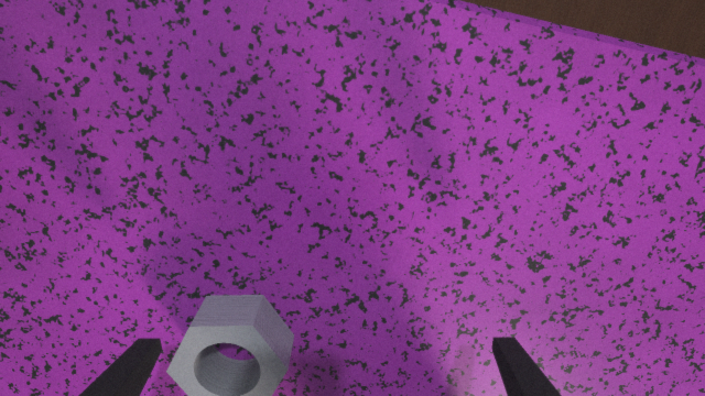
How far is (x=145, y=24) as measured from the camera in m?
0.12

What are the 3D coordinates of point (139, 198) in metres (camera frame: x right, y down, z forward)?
(-0.064, 0.000, 0.137)

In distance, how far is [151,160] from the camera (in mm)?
133

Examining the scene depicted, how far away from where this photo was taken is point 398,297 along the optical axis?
0.15 m

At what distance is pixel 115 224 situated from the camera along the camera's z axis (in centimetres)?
14.0

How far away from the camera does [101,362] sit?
0.16 metres

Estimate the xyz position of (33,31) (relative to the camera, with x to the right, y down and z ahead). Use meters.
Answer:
(-0.085, -0.044, 0.121)

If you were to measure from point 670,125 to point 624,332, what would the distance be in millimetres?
71

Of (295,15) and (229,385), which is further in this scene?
(229,385)

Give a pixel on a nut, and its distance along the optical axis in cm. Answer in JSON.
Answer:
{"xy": [240, 328], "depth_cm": 13.3}

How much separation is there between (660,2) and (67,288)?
1.15 meters

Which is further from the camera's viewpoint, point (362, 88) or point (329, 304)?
point (329, 304)

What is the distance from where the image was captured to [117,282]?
0.481 feet

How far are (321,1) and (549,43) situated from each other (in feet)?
0.20

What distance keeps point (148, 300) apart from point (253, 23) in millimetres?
94

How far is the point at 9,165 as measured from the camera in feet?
0.44

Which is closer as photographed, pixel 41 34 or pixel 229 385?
pixel 41 34

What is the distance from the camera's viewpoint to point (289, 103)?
0.13 metres
